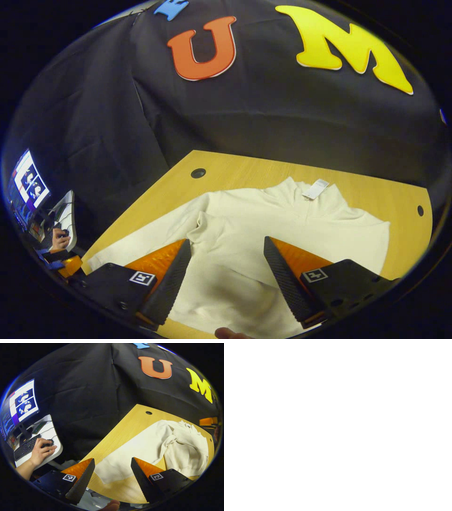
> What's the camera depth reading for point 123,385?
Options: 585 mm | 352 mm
585 mm
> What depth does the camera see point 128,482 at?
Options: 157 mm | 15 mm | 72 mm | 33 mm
157 mm
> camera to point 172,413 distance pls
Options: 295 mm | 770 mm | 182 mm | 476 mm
476 mm
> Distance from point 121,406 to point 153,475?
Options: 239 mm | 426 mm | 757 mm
757 mm
